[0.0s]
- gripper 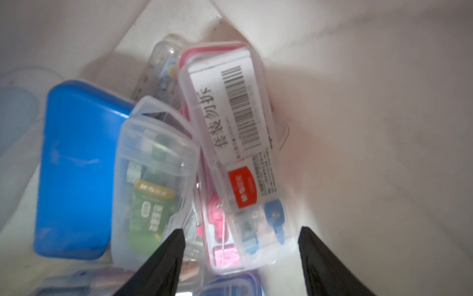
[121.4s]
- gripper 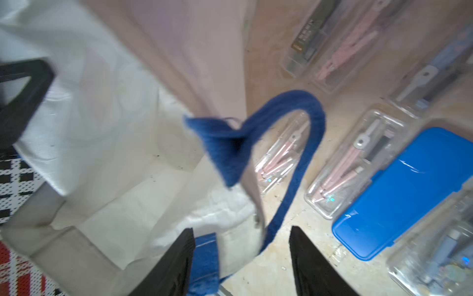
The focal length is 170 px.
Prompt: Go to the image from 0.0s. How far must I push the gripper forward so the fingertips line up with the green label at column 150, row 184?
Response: about 2.5 centimeters

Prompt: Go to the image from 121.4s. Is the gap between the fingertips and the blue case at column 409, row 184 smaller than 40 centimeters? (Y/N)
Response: Y

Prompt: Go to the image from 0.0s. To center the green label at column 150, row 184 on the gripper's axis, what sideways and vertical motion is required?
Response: left: 5.8 centimeters / up: 1.7 centimeters

